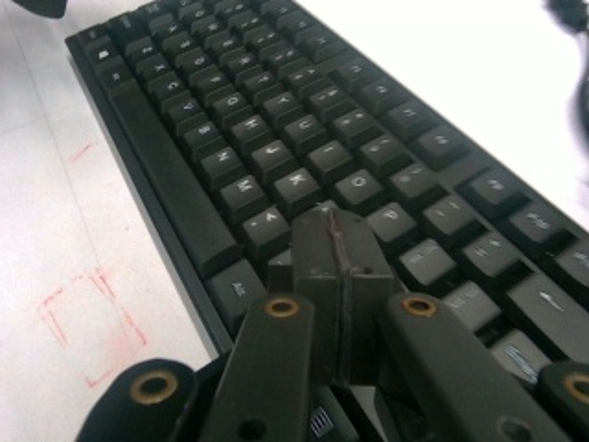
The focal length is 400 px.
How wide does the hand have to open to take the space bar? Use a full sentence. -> For the space bar, the width is 16 mm.
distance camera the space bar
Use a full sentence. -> The depth of the space bar is 150 mm.
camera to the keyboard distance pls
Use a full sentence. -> The estimated depth of the keyboard from the camera is 172 mm.
